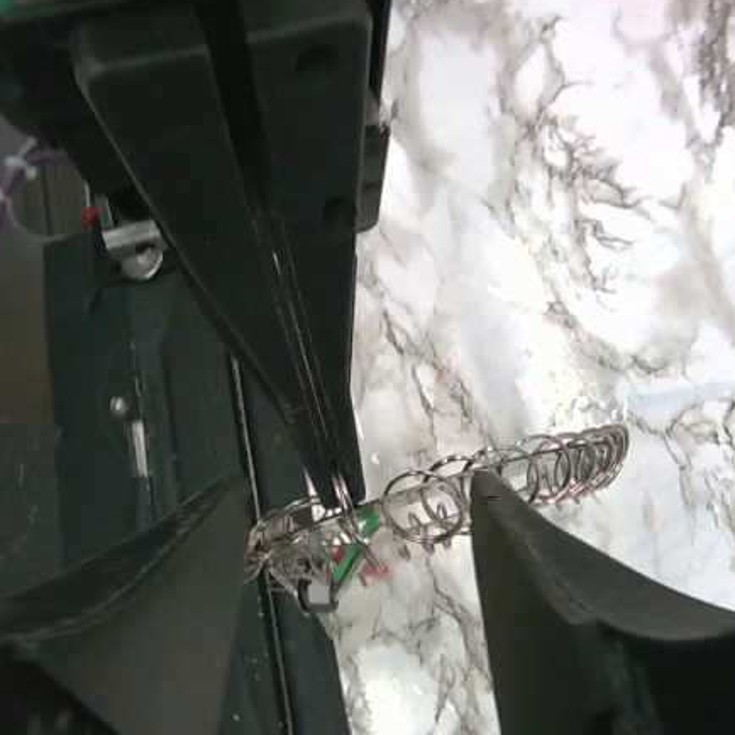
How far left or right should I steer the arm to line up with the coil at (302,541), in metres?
Left 0.018 m.

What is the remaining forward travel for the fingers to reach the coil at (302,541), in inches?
0.5 in.

